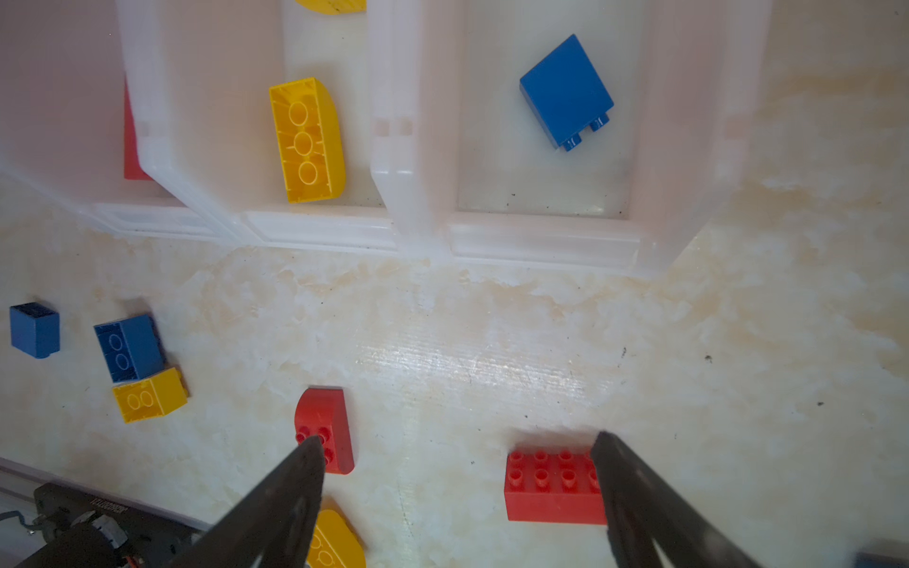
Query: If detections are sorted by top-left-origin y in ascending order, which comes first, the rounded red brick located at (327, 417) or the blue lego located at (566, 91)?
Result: The blue lego.
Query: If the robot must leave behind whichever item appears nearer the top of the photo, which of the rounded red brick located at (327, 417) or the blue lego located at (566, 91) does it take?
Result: The rounded red brick.
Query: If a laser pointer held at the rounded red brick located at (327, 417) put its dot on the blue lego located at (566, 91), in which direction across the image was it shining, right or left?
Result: Right.
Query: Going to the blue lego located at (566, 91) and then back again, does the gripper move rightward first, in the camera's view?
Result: Yes.
